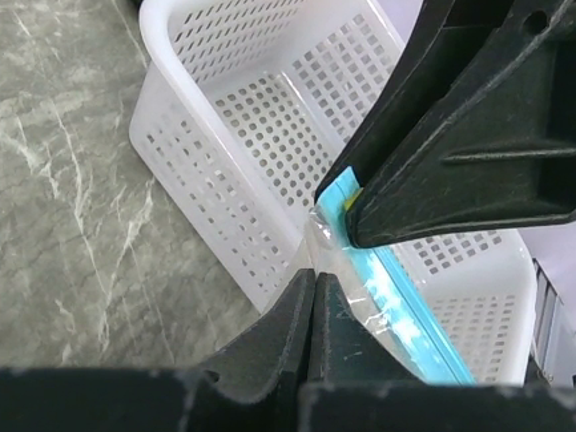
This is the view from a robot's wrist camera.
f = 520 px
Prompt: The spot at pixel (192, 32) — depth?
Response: 313 mm.

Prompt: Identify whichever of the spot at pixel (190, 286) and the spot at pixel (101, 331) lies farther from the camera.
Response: The spot at pixel (190, 286).

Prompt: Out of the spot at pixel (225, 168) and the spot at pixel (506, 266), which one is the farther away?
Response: The spot at pixel (506, 266).

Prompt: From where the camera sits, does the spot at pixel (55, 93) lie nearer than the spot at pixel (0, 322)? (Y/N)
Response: N.

